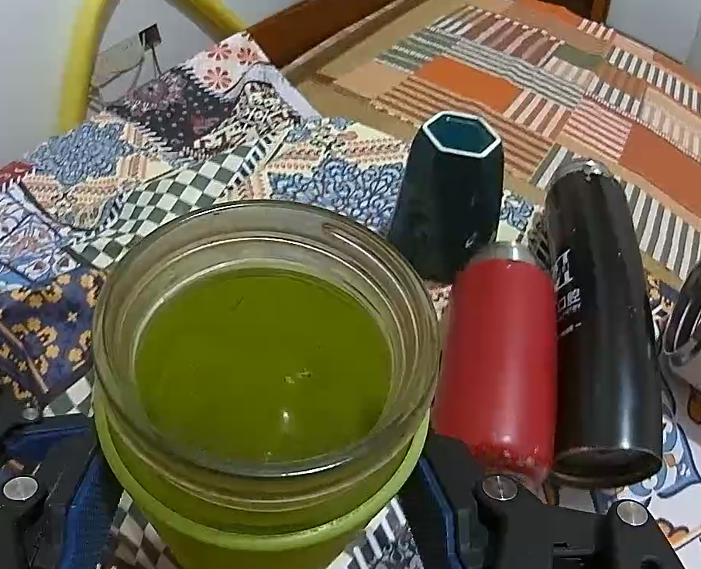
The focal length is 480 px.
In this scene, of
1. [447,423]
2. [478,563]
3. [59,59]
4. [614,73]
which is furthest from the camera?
[59,59]

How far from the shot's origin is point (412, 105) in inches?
29.66

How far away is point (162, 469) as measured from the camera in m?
0.071

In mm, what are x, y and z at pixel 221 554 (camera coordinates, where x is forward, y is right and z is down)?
(82, -23, 54)

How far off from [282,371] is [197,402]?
0.021 metres

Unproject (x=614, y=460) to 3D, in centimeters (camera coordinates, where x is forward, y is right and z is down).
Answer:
(20.9, 14.1, 8.8)

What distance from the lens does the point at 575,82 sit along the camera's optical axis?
32.72 inches

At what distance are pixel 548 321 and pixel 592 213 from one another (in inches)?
3.63

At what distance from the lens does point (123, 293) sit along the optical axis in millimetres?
80

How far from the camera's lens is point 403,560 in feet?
0.668

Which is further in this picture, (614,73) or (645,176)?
(614,73)

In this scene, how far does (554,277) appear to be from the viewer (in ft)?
0.872

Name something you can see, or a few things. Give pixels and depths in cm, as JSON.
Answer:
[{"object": "green cup", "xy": [262, 407], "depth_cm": 11.1}, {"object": "black bottle", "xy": [603, 322], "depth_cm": 22.3}, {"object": "red bottle", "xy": [502, 353], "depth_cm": 21.1}, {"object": "dark teal hexagonal cup", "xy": [448, 206], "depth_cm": 27.0}]

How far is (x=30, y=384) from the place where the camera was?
0.247 m

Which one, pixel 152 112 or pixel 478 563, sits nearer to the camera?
pixel 478 563

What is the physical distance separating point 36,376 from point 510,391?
26.7 cm

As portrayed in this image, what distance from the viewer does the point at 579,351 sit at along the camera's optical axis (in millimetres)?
221

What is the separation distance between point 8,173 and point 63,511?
0.534 metres
